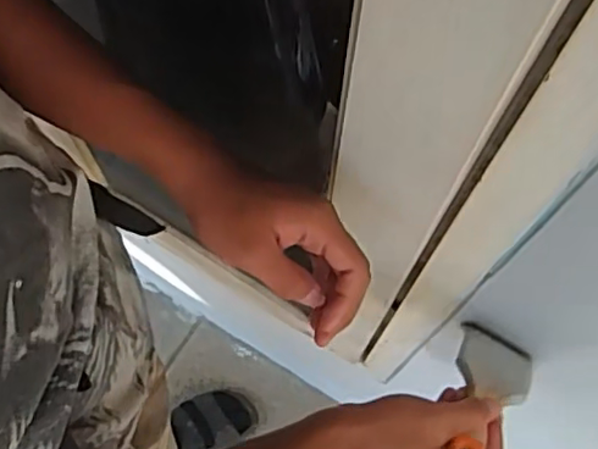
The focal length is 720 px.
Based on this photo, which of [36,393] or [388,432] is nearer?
[36,393]

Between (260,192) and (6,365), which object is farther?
(260,192)

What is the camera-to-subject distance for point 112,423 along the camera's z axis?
0.54m

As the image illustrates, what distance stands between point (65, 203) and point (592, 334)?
1.255 feet

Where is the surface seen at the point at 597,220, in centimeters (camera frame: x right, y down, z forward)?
(16.2, -0.2, 39.2)

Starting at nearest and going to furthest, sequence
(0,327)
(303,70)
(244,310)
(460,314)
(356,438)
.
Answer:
(0,327), (303,70), (356,438), (460,314), (244,310)

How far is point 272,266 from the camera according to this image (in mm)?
442

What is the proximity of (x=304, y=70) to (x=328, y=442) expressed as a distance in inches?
9.99

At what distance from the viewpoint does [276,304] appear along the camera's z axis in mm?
1040

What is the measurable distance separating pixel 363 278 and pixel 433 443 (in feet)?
0.46

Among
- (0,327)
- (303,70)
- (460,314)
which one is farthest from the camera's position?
(460,314)

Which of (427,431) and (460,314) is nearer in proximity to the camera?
(427,431)

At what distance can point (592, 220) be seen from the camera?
1.298ft

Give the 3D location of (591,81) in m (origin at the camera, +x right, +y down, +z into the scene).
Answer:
(0.121, -0.059, 0.302)

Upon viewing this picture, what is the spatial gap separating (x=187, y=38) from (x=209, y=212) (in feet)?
1.19

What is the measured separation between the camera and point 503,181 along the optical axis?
40.8 cm

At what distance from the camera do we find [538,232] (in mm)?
439

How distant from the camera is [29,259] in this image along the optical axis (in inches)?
13.95

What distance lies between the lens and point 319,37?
1.282ft

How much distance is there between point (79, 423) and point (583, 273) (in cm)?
35.7

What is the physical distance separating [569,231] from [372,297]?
0.30 metres

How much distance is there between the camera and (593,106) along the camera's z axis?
316 millimetres

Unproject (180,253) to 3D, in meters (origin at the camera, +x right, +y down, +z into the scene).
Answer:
(-0.181, 0.044, 1.093)
